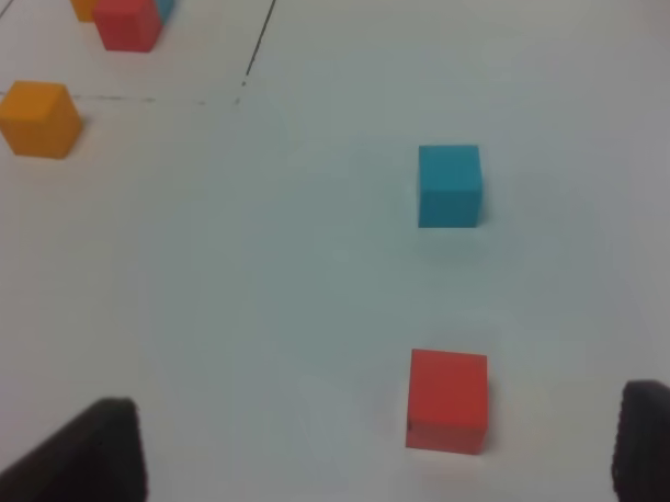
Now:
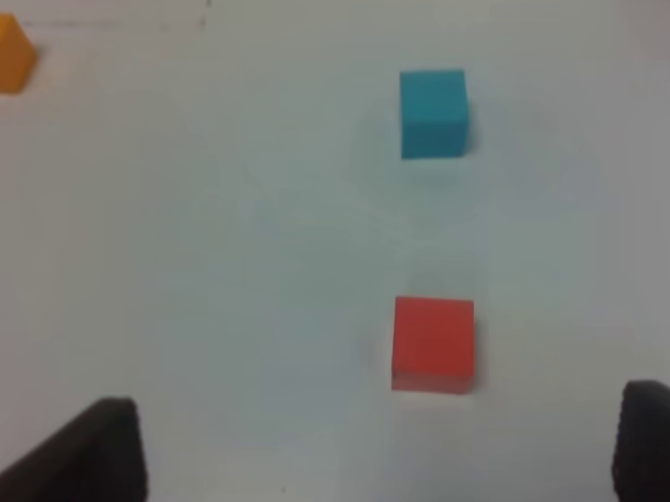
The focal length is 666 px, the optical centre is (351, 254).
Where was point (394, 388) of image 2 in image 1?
[407, 445]
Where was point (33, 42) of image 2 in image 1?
[80, 113]
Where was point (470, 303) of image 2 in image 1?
[484, 357]
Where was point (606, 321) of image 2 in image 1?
[620, 386]
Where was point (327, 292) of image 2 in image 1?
[344, 347]
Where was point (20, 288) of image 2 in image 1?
[48, 333]
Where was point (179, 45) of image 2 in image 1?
[214, 121]
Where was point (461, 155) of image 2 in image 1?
[475, 225]
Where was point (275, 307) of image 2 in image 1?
[293, 360]
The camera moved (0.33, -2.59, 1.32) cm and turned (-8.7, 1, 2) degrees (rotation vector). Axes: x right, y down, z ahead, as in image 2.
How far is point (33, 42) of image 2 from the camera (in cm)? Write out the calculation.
Same point in image 1: (80, 113)
Lens distortion: small
Without the rotation = (80, 113) rotated by (8.7, -1, -2) degrees = (47, 12)
Disparity in y = 12 - 42 = -30 px
Pixels from centre = 12 - 254 = -242 px
Depth = (focal length * move down - pixels from centre * move ahead) / disparity = (666 * (-2.59) - (-242) * 1.32) / (-30) = (-1724.94 - (-319.44)) / (-30) = -1405.5 / (-30) = 46.9 cm
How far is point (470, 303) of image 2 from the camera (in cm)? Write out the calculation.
Same point in image 1: (484, 357)
Lens distortion: small
Without the rotation = (484, 357) rotated by (8.7, -1, -2) degrees = (472, 250)
Disparity in y = 250 - 303 = -53 px
Pixels from centre = 250 - 254 = -4 px
Depth = (focal length * move down - pixels from centre * move ahead) / disparity = (666 * (-2.59) - (-4) * 1.32) / (-53) = (-1724.94 - (-5.28)) / (-53) = -1719.66 / (-53) = 32.4 cm
